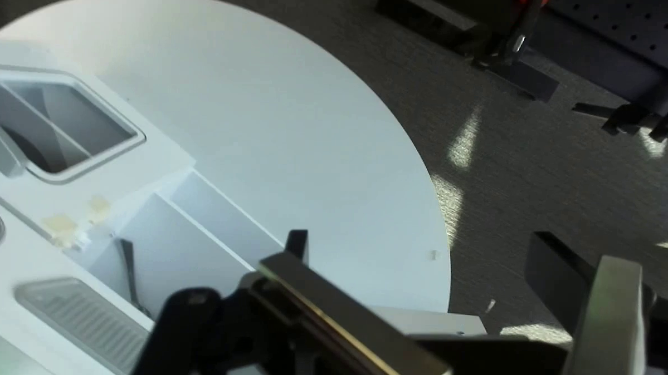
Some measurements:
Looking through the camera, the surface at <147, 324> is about 31.4 cm away.
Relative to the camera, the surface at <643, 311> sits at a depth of 10.0 cm.
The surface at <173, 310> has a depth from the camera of 10.0 cm.
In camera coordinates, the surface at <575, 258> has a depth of 13.3 cm.
